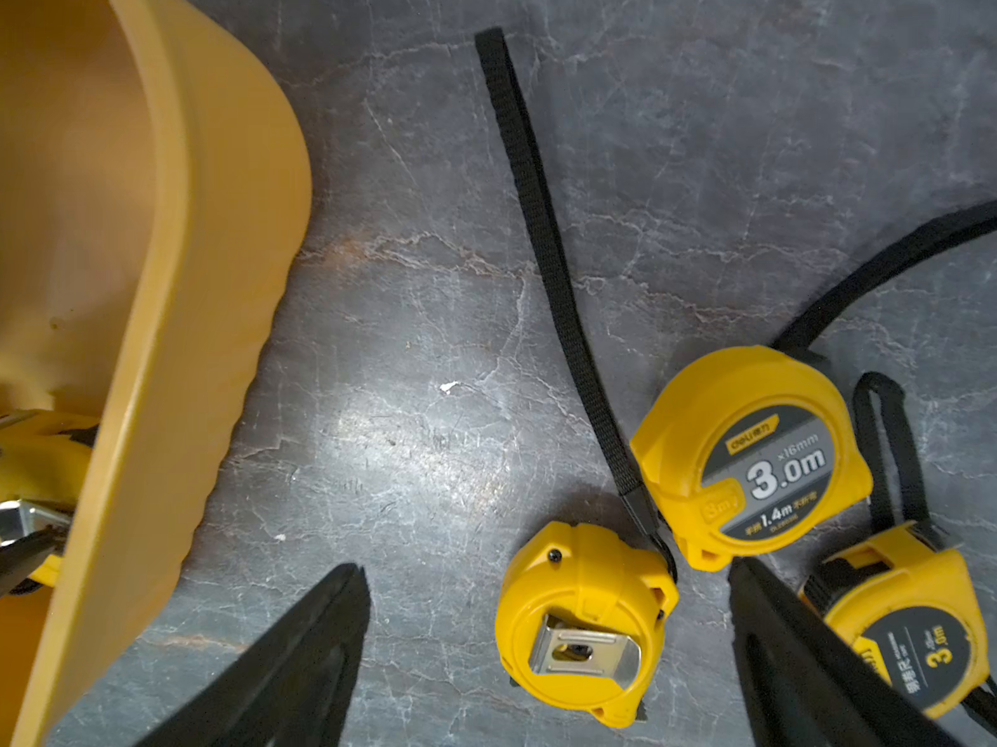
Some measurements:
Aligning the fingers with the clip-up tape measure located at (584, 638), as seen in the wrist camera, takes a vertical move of 2.1 inches down.
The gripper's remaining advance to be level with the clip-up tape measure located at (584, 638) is 0.9 inches.
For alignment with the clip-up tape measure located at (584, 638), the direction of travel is right.
